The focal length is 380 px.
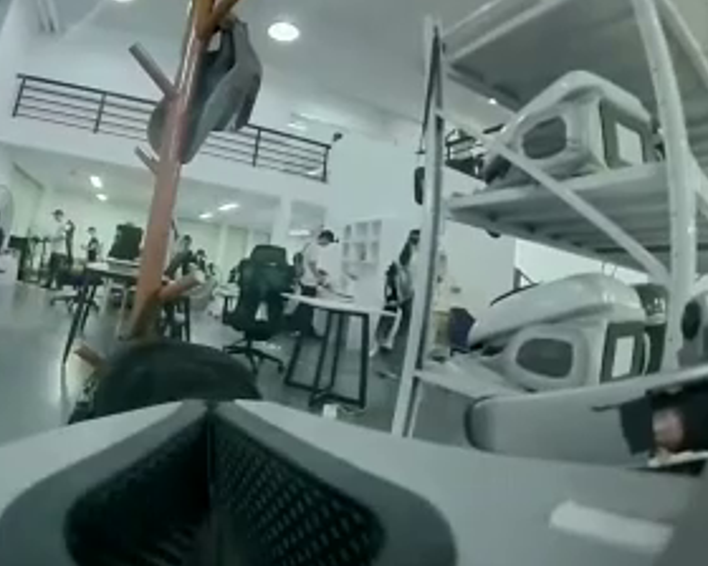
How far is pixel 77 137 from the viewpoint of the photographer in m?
4.62

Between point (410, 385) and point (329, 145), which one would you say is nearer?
point (410, 385)

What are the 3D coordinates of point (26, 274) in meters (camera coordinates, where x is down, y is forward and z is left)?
(0.042, 4.377, 4.838)

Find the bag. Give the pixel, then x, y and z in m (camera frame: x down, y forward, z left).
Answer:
(155, 372), at (0.109, 0.392, 0.215)

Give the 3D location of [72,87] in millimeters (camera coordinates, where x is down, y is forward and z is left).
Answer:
(-3131, 4417, 4325)

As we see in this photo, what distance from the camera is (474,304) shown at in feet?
15.06

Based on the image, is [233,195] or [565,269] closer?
[565,269]

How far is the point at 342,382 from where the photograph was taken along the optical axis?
129.68 inches

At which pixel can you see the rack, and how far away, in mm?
(165, 193), 442 mm

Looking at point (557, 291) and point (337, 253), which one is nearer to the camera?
point (557, 291)

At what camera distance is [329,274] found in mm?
5687

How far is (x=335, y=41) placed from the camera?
221.53 inches

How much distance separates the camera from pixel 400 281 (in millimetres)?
4945

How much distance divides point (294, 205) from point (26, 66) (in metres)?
5.27

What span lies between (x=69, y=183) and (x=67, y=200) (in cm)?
32.8

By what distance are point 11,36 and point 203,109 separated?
6.35 meters

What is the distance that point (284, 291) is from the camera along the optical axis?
3384mm

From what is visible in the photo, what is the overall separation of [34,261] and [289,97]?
5.23 metres

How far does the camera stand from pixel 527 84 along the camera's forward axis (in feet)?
3.75
